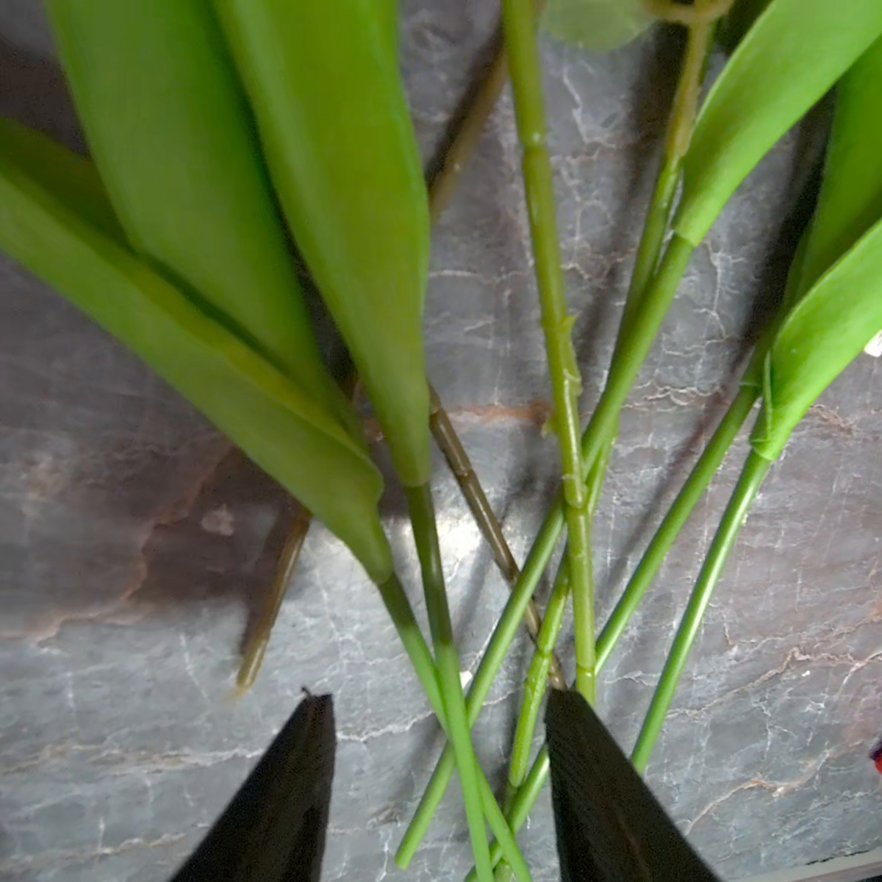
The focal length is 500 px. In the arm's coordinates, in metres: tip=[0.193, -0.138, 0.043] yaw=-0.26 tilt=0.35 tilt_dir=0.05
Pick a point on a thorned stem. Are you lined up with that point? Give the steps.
Thorned stem: pixel (553, 306)
Going straight down, the gripper lands at: (419, 660)
Gap right in the picture ≈ 0.026 m
Gap up in the picture ≈ 0.070 m
Picture right, in the arm's axes = (cos(yaw), sin(yaw)) = (cos(-0.26), sin(-0.26)) = (0.966, -0.257)
Picture up, in the arm's axes = (-sin(yaw), cos(yaw)) = (0.257, 0.966)
Move = gap right × picture right + gap up × picture up = 0.026 × (0.966, -0.257) + 0.070 × (0.257, 0.966) = (0.043, 0.061) m
Target = tip + move = (0.193, -0.138) + (0.043, 0.061) = (0.236, -0.077) m
Distance to move = √(0.043² + 0.061²) = 0.075 m
Lined up (within 0.02 m)? 0.075 ≥ 0.02, so no
